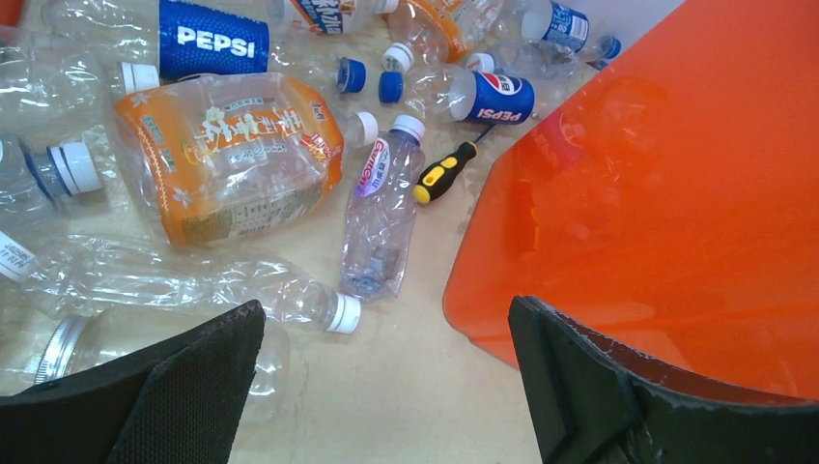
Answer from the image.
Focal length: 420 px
The TCP must translate sideways to align with the silver cap, by 0.189 meters left.
The axial distance from the jaws to the silver cap is 0.026 meters.
The separation between the fingertips and the bottle @ (x=382, y=212) measures 0.230 meters.
The sideways correction needed to align the end effector with the yellow-black screwdriver is 0.029 meters right.
